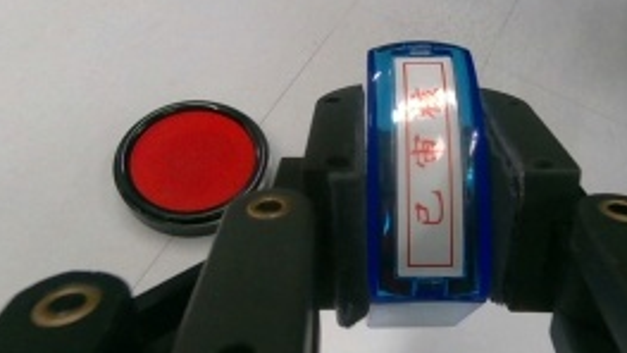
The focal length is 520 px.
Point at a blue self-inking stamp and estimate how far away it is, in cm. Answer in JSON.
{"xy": [427, 187], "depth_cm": 9.7}
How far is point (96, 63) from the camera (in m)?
0.272
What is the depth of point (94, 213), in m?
0.228
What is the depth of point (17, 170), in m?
0.233
